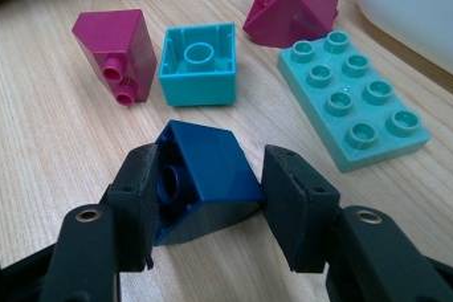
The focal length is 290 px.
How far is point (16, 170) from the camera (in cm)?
13.6
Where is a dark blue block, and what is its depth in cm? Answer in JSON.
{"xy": [209, 190], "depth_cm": 8.0}
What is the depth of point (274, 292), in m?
0.094
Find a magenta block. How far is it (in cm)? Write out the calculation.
Location: (284, 21)
Edges: (244, 23), (331, 23)
Size in the image = 331 - 244 = 87 px
Actual size: about 4.0 cm
Distance = focal length * actual size / size in the image = 290 * 4.0 / 87 = 13.3 cm
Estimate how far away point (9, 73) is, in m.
0.174
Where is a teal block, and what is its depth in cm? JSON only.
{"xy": [370, 129], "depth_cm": 10.4}
